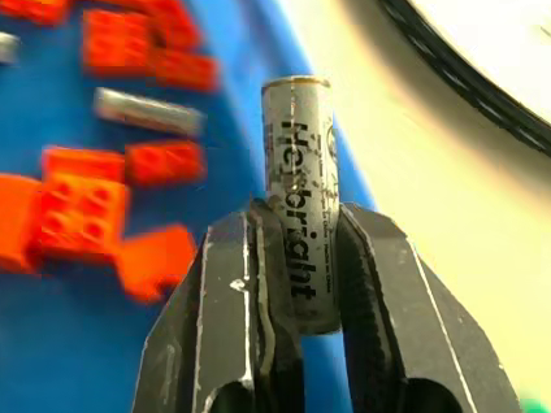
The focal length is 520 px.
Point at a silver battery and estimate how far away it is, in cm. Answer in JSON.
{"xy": [115, 105], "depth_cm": 22.4}
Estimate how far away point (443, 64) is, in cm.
27.9
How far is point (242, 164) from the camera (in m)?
0.23
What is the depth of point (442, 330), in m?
0.06
